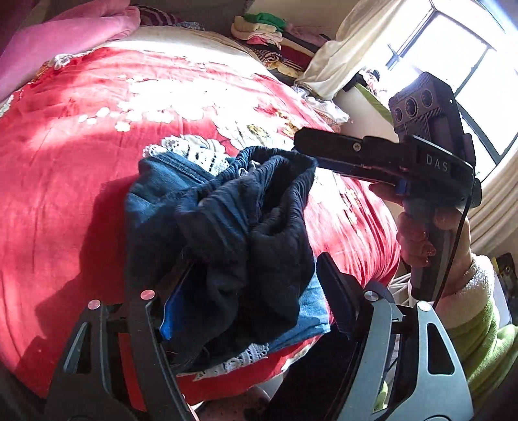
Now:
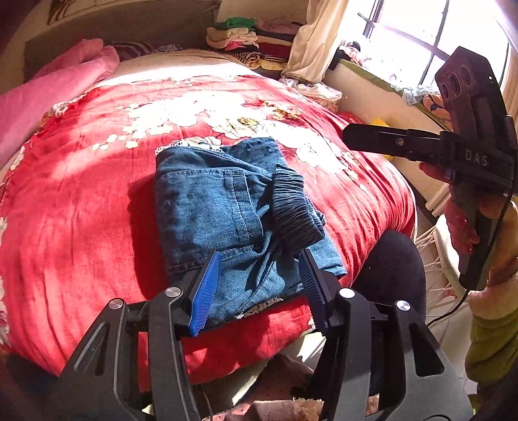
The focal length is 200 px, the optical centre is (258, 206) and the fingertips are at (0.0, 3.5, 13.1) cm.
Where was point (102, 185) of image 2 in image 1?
[78, 173]
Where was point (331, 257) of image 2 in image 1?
[318, 315]
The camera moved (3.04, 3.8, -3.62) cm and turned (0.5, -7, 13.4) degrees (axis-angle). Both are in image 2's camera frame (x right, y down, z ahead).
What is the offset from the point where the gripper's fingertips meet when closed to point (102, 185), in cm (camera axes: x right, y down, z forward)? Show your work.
Same point in image 1: (78, 173)
Lens distortion: too large to triangulate
Depth ≈ 20.6 cm
Right of the camera ≈ -20.8 cm
Down from the camera ≈ -2.9 cm
From the fingertips = (right, down, depth) - fingertips = (-20.8, -2.9, 20.6) - (0.0, 3.5, 13.1) = (-20.8, -6.4, 7.5) cm
Is that point where the fingertips would close? no
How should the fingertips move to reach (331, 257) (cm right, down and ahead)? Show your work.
Same point in image 1: (318, 315)
Lens distortion: too large to triangulate
Depth ≈ 20.6 cm
Right of the camera ≈ 8.1 cm
Down from the camera ≈ 5.7 cm
From the fingertips = (right, down, depth) - fingertips = (8.1, 5.7, 20.6) - (0.0, 3.5, 13.1) = (8.1, 2.2, 7.5) cm
Is that point where the fingertips would close? no
